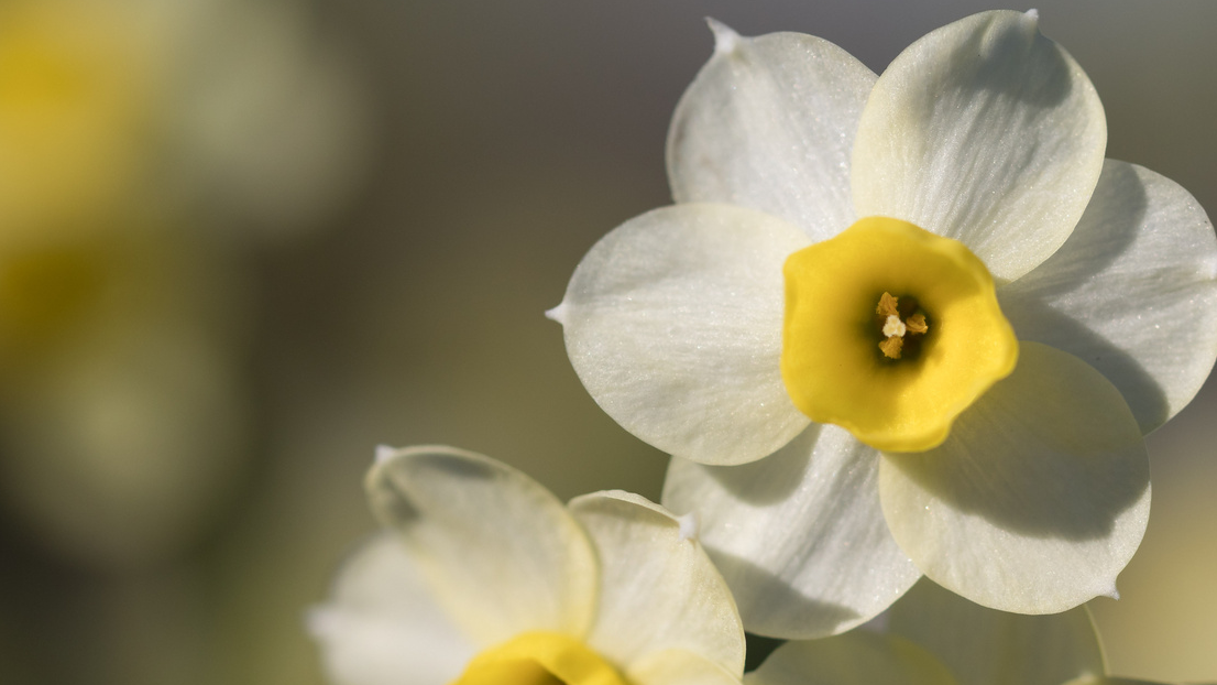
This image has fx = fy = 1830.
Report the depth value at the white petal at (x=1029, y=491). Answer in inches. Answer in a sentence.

The white petal at (x=1029, y=491) lies at roughly 4.0 inches from the camera.

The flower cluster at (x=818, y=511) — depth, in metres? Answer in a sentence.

The flower cluster at (x=818, y=511) lies at roughly 0.102 metres from the camera.

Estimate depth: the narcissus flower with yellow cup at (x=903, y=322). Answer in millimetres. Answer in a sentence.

From the lens, the narcissus flower with yellow cup at (x=903, y=322) is about 107 millimetres away.

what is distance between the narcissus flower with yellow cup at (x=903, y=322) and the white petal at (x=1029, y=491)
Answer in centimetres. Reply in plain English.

Straight-line distance, the narcissus flower with yellow cup at (x=903, y=322) to the white petal at (x=1029, y=491): 1.3 centimetres.

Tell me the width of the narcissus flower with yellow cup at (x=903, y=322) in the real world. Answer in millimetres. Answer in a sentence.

Measured across, the narcissus flower with yellow cup at (x=903, y=322) comes to 36 millimetres.

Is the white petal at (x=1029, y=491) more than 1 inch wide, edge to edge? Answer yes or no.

no

